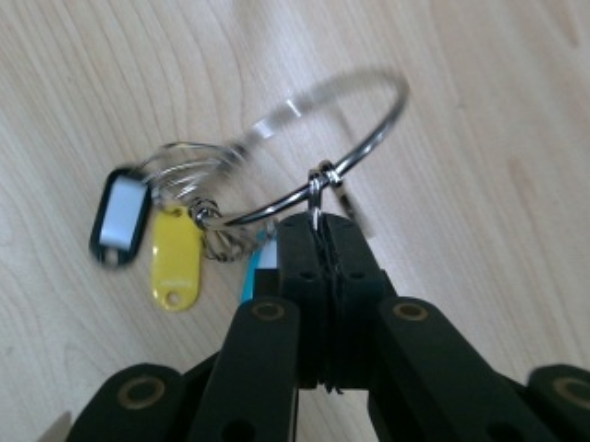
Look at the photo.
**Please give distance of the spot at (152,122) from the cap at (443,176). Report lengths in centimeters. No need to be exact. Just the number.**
Not visible

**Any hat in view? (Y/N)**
N

